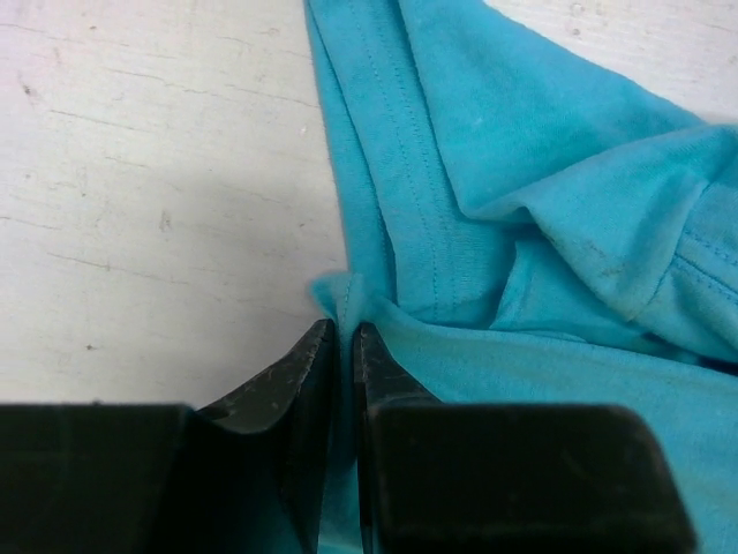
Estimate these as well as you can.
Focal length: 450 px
How far is the surface at (x=660, y=102) from where the picture was taken (inches)? Just the number.
5.6
Can you tell how far the surface at (x=573, y=338) is from the camera (inches)? Just the number.
5.6
Which of the surface at (x=717, y=293) and the surface at (x=261, y=339) is at the greater distance from the camera?
surface at (x=261, y=339)
So how far away from us is the surface at (x=189, y=271) in this picture (inches)? Just the number.
6.1
Tell me the distance from the viewpoint to the surface at (x=442, y=173). (in inches) Just the number.
5.8
Please compute the straight-line distance between the surface at (x=717, y=293) and the surface at (x=261, y=339). (in inches) Just the number.
5.3
If I drew a straight line from the surface at (x=442, y=173) to the surface at (x=573, y=338), how long would it be (inches)? Just the number.
2.6
what is distance between the surface at (x=189, y=271) and the surface at (x=733, y=217)
(in inches) Just the number.
6.4
